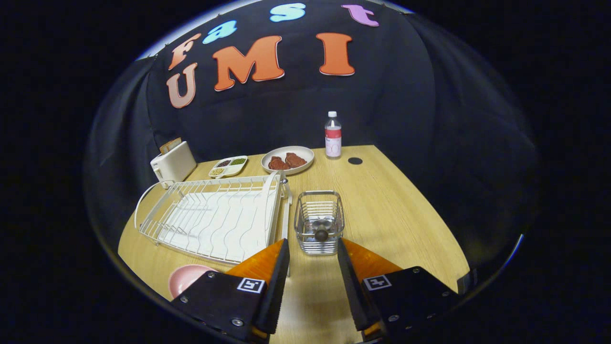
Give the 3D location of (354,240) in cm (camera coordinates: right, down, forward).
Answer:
(8.3, 13.2, 26.0)

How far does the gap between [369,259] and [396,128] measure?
2.419ft

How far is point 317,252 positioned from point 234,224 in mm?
199

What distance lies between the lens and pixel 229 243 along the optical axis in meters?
0.261

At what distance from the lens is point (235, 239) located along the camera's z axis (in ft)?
0.892

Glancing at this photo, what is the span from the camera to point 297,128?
0.660 meters

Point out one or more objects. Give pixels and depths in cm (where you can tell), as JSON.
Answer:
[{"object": "basket", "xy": [319, 222]}, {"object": "worktop", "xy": [396, 214], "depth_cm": 30.1}, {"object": "toaster", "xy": [173, 164]}, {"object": "pink plate", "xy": [187, 278]}, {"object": "divided tray", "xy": [229, 166], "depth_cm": 55.5}, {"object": "bottle", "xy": [332, 135], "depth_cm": 51.1}]

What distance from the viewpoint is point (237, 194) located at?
0.404m

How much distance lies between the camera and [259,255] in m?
0.109

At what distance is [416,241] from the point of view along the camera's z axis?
228 millimetres

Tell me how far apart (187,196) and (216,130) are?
434mm

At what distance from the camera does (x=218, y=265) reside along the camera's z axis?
0.695ft

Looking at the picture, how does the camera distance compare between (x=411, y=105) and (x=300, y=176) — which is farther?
(x=411, y=105)

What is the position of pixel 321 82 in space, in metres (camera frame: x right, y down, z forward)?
(0.048, -0.447, 0.524)

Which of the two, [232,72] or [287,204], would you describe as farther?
[232,72]

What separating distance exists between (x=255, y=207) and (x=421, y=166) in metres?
0.811

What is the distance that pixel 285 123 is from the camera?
64.4 cm
